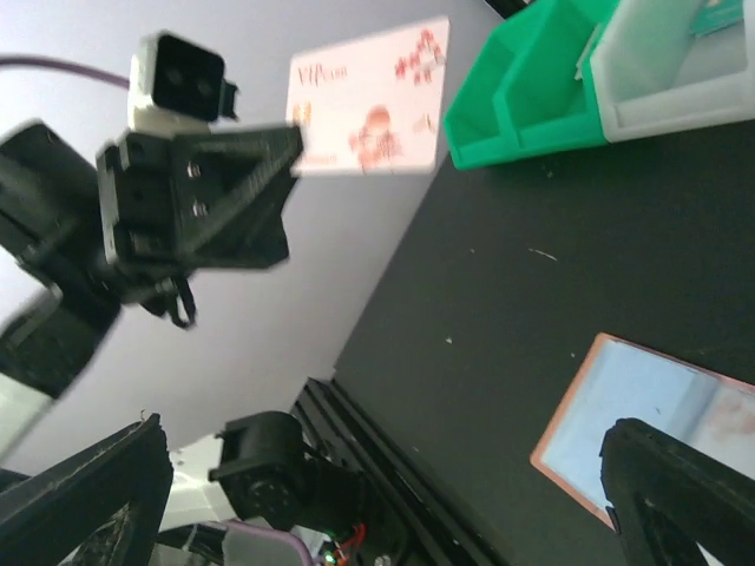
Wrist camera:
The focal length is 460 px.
Query: Determine the physical width of the card near (366, 97). Tell me briefly.
Result: My estimate is 5.5 centimeters.
Query: Distance of the green bin from the lens? Tell me briefly.
Result: 47.4 centimeters, roughly.
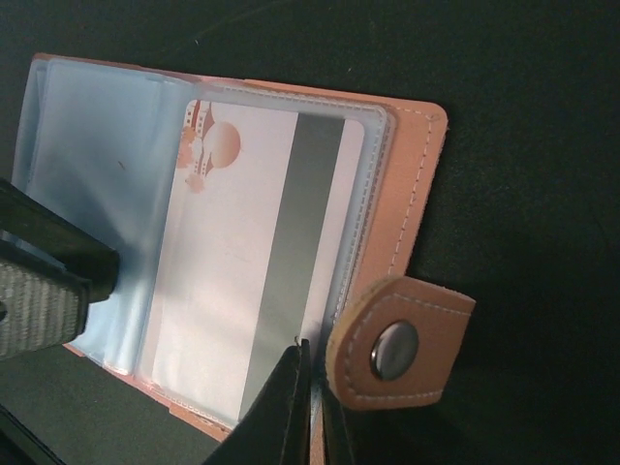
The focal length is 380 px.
Query: Distance of the card from the lens? Tell me briefly.
Result: 10.5 centimeters, roughly.
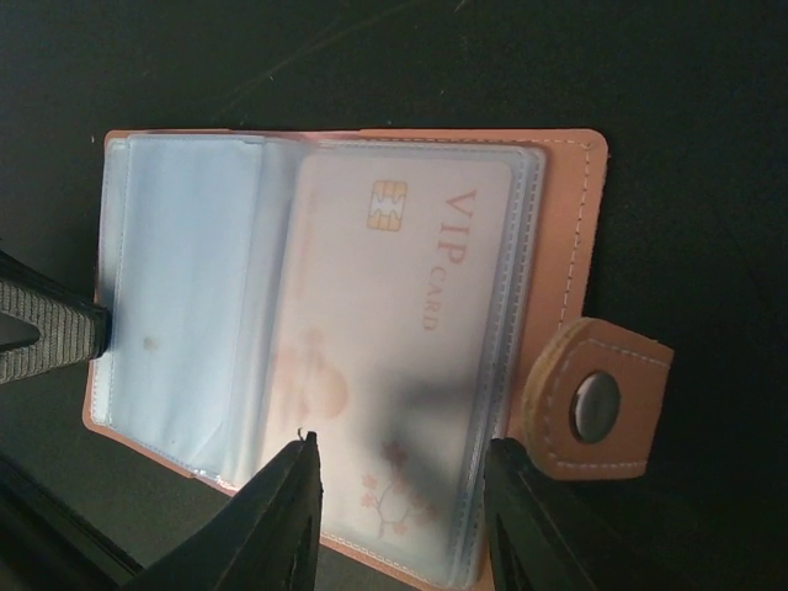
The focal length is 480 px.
Query: Distance of the pale VIP card from the lens? Tell me briefly.
Result: 11.1 centimeters, roughly.
